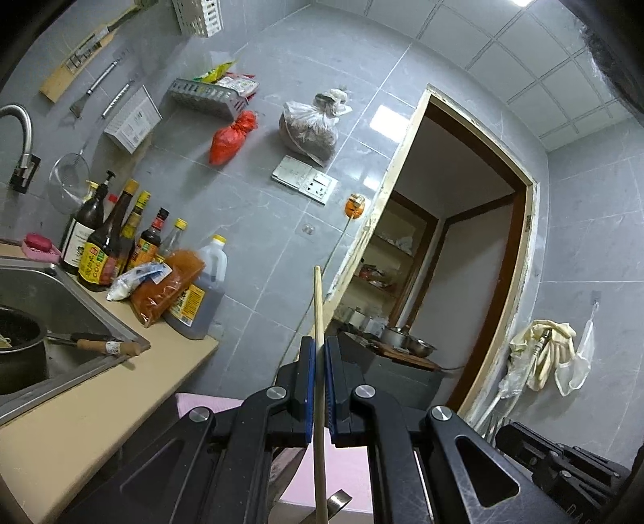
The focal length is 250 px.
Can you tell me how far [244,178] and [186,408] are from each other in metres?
0.580

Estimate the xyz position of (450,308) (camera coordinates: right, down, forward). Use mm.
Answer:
(850, 173, 1433)

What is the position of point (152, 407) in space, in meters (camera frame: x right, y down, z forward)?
(-0.216, 0.164, 0.238)

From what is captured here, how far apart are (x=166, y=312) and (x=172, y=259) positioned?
0.129 metres

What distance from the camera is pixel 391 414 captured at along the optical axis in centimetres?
6.7

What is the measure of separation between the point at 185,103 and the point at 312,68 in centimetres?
47.1

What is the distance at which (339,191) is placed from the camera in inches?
26.21

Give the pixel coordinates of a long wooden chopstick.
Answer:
(318, 322)

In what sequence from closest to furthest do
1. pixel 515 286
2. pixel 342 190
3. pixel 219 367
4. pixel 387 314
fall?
pixel 219 367
pixel 342 190
pixel 515 286
pixel 387 314

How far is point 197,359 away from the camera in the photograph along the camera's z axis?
1.463 feet

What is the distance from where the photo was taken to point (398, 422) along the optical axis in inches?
2.52

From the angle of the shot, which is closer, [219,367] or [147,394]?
[147,394]

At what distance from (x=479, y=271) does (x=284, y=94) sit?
4.536 feet

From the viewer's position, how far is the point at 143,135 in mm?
464

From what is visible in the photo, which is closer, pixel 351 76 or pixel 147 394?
pixel 147 394

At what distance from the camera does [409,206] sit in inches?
79.13

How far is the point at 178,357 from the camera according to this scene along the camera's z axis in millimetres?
407

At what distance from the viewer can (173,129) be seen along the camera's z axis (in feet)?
1.950
